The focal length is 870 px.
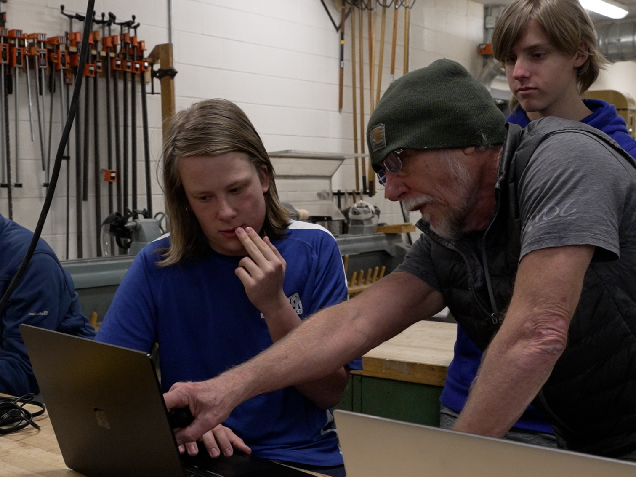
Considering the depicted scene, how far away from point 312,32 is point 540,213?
512 centimetres

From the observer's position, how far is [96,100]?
446cm

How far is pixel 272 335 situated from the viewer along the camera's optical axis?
152 centimetres

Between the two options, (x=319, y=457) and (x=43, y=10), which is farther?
(x=43, y=10)

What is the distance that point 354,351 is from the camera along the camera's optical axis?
1387mm

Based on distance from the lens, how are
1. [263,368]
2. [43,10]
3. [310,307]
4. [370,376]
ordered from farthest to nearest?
1. [43,10]
2. [370,376]
3. [310,307]
4. [263,368]

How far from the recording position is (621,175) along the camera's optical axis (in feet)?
3.86

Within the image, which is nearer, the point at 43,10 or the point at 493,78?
the point at 43,10

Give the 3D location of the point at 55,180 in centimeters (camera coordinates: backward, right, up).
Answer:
(-114, -35, 8)

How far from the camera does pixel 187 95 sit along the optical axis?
506cm

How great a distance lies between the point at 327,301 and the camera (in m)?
1.63

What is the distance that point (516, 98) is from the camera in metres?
2.19

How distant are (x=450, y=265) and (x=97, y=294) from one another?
2.35m

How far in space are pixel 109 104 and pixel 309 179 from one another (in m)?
1.63

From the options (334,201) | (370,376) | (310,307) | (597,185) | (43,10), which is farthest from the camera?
(334,201)

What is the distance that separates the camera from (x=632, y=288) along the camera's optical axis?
119cm

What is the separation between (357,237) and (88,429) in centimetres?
391

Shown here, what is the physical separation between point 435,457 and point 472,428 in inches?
13.7

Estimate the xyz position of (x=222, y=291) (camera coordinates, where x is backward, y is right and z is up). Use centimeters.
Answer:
(-158, -18, -10)

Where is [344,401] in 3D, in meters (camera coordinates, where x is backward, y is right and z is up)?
(-2.53, 0.08, -0.48)

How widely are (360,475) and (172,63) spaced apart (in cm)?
422

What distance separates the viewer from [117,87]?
4.57 metres

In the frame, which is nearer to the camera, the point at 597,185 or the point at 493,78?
the point at 597,185
